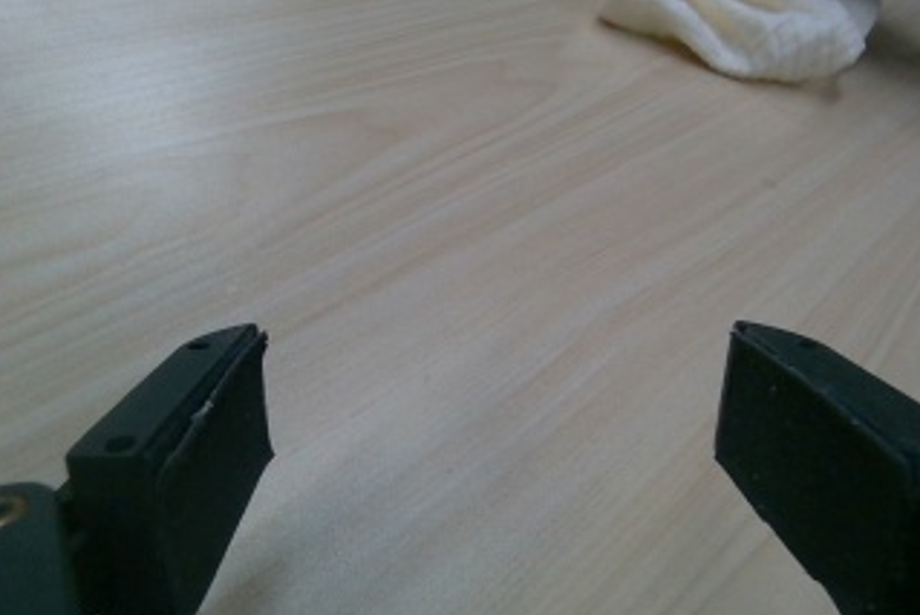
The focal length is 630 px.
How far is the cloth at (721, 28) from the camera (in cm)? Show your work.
Physical size ≈ 12.2 cm
Endpoints: (621, 28), (869, 28)
Size in pixels = 869 − 621 = 248 px
Depth = focal length × physical size ÷ size in pixels = 630 × 12.2 ÷ 248 = 31.0 cm
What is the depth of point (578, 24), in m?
0.30
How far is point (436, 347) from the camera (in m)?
0.17
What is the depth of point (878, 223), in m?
0.25
